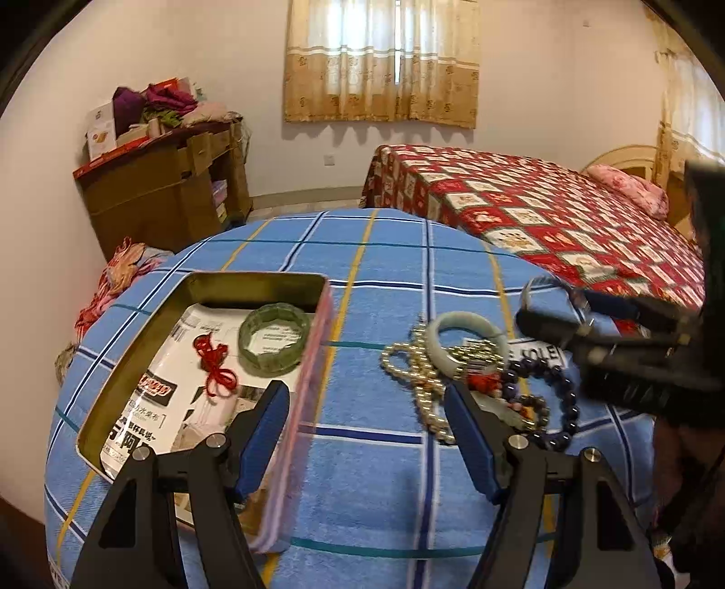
Okay, the point at x=241, y=92 versus the point at x=555, y=222: which one's closer to the camera?
Answer: The point at x=555, y=222.
How far back from the lens is the point at x=436, y=338?
Answer: ~21 centimeters.
is the point at x=573, y=140 nearer to camera compared to the point at x=356, y=322
Answer: No.
closest to cam between the point at x=462, y=161 and the point at x=553, y=367?
Answer: The point at x=553, y=367.
